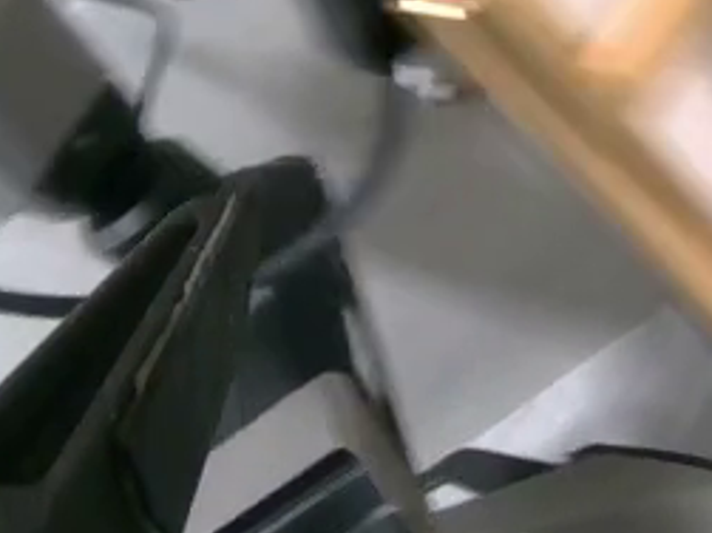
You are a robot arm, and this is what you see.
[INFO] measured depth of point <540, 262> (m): 0.894
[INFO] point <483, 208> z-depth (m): 0.843
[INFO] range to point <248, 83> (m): 0.749
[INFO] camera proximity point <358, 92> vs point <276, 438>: point <276, 438>
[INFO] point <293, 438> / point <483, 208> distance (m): 0.423
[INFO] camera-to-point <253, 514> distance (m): 0.457
